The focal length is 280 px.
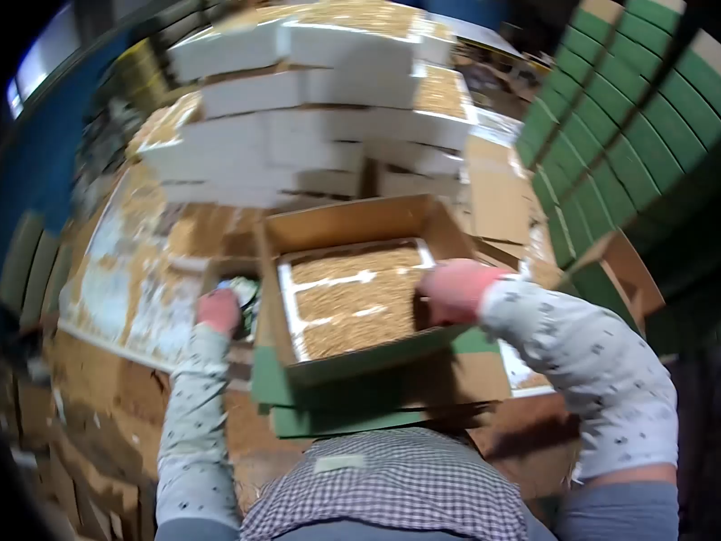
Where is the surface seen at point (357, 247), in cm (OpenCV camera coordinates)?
(-0.4, -3.7, 44.2)

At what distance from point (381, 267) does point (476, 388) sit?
0.27m

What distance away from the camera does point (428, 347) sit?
1.286 feet

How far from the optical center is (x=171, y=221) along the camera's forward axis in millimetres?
662

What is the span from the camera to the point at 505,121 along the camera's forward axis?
1.11 m

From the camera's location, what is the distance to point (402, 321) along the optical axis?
377 millimetres

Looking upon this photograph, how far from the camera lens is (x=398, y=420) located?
0.41m

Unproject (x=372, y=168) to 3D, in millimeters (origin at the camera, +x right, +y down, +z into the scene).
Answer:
(23, -221, 576)

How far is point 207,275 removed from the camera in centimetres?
52.4

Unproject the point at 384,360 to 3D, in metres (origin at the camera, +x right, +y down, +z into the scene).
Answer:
(0.034, 0.131, 0.388)

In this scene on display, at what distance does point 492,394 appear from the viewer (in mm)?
427

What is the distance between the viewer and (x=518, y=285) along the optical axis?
21.7cm

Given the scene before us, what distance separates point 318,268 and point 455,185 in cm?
35.0

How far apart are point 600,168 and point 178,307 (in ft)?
3.90

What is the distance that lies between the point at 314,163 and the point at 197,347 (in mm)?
401

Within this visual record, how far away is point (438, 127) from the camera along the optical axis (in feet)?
1.42

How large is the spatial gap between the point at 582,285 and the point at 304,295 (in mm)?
590

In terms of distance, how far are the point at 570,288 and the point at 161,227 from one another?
113.0cm
